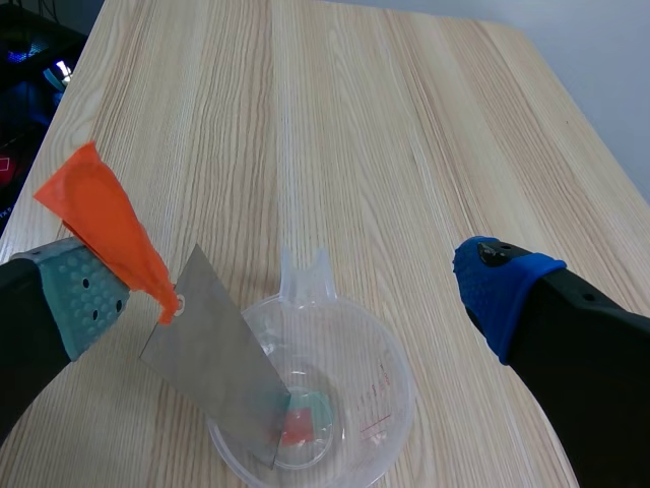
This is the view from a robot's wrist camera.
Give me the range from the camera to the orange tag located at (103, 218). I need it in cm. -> 8.8
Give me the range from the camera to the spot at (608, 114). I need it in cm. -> 62.9
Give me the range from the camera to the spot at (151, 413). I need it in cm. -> 23.7
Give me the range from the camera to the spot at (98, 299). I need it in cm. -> 9.4
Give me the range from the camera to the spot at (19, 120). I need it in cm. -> 98.7
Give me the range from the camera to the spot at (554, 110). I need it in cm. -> 49.7
